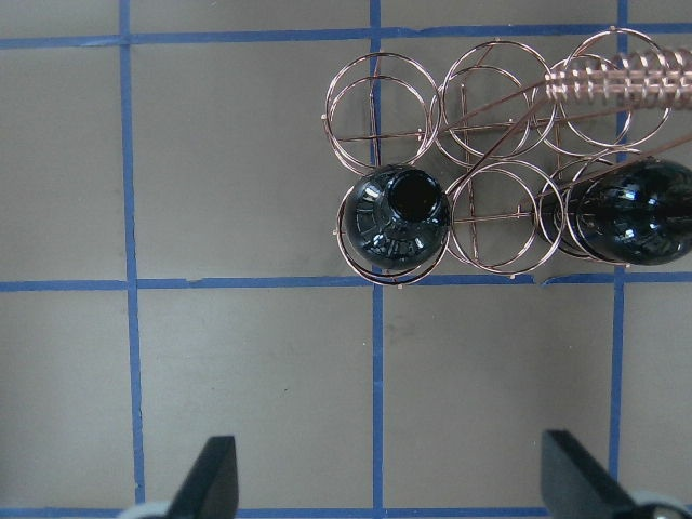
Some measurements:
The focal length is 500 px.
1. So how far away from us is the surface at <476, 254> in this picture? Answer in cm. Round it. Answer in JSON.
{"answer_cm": 49}
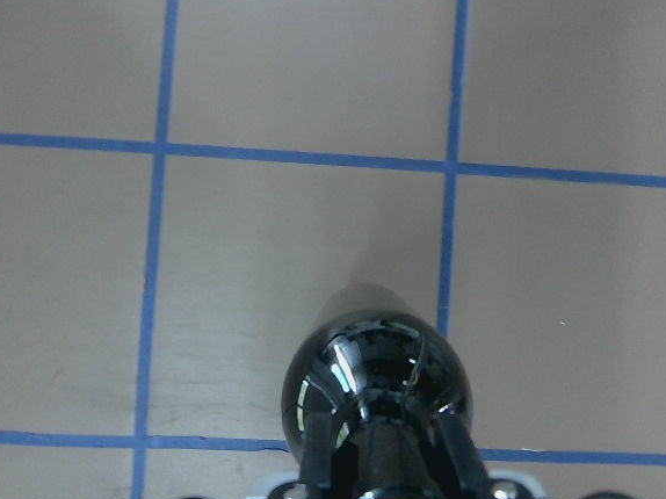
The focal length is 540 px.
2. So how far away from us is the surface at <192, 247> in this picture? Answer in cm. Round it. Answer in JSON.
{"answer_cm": 44}
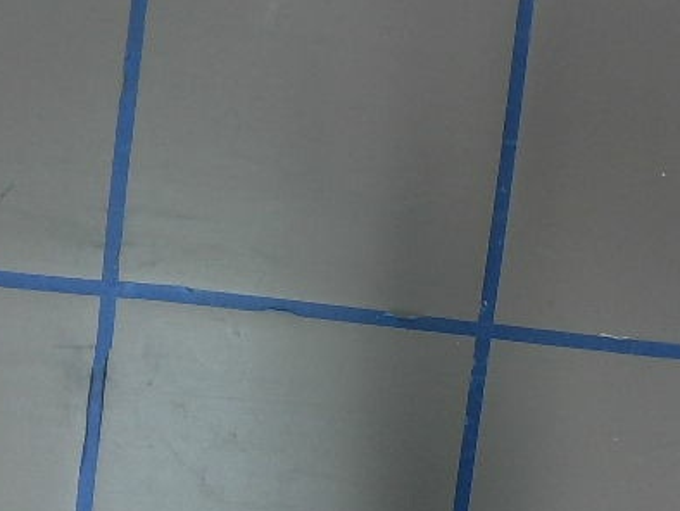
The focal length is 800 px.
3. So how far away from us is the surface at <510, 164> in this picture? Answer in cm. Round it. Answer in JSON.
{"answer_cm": 52}
